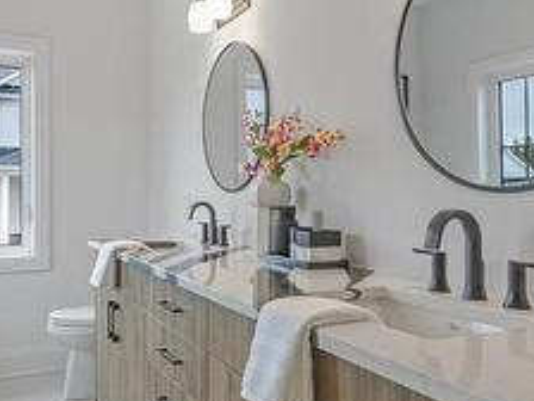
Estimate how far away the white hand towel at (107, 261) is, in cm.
258.2
